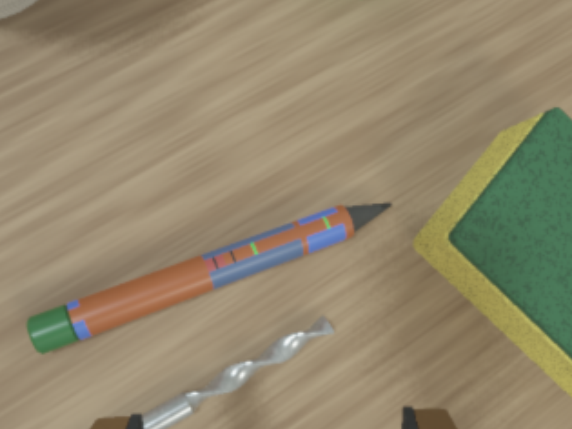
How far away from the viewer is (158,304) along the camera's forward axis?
19.6 centimetres

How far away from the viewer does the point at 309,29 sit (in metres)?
0.228

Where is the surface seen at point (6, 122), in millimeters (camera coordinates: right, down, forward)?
(-89, -29, 203)

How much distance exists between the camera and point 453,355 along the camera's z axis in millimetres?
226

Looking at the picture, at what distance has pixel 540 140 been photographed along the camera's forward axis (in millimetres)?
203

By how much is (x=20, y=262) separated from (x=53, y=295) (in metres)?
0.014

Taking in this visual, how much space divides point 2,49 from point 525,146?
0.568 feet

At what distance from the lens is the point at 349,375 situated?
217mm

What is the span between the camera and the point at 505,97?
0.243 m

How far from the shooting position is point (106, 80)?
21.1 centimetres

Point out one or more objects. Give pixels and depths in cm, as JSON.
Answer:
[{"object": "marker", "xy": [195, 277], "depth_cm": 19.8}]

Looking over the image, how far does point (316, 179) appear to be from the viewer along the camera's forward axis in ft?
0.730

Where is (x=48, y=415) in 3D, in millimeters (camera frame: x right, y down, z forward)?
(-74, 63, 196)
